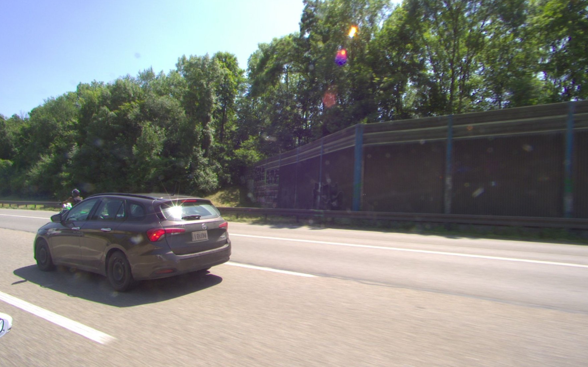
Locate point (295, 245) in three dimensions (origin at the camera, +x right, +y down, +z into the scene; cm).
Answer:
(6, 178, 970)

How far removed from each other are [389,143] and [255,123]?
20.4m

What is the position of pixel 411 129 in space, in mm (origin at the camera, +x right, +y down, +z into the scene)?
(5368, -2373, 14840)

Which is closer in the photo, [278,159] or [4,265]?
[4,265]

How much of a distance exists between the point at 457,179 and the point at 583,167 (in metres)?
4.04

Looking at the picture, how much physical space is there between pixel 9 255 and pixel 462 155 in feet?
49.9

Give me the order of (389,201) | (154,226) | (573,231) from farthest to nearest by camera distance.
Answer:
(389,201) > (573,231) > (154,226)

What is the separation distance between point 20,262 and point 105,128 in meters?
40.6

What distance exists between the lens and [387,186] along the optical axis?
15.2m

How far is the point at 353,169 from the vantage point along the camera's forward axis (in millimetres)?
16311

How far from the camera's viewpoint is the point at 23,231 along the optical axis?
13052 mm

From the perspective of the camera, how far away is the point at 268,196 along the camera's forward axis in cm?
3007

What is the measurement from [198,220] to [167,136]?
36895 millimetres

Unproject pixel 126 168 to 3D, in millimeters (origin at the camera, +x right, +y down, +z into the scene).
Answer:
(-18494, -1565, 36362)

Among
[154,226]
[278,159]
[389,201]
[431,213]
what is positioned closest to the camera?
[154,226]

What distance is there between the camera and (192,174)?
34.5m

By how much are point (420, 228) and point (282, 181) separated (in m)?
14.0

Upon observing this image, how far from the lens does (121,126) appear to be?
38168 mm

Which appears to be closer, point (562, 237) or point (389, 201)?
point (562, 237)

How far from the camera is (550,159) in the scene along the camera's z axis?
11.9m

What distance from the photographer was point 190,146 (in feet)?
110

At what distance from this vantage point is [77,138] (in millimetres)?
47537

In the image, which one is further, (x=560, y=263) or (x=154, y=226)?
(x=560, y=263)
